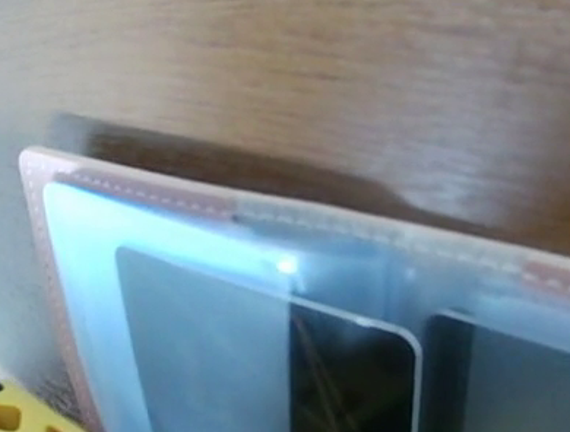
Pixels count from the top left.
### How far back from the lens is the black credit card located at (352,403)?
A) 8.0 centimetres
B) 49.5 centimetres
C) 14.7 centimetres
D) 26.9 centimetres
A

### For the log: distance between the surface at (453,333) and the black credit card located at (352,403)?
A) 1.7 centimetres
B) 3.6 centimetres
A

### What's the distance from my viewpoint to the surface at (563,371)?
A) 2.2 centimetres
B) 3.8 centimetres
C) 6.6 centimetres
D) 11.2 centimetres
C

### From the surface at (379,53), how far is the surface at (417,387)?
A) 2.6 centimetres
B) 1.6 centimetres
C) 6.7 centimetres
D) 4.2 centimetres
D

